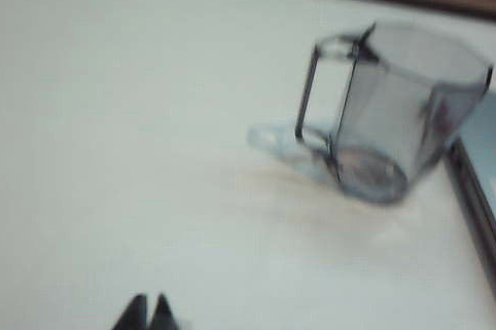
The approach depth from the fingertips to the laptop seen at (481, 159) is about 23 centimetres.
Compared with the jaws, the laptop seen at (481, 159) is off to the right.
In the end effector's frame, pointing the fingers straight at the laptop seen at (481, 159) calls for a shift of 22 centimetres right and 11 centimetres down.
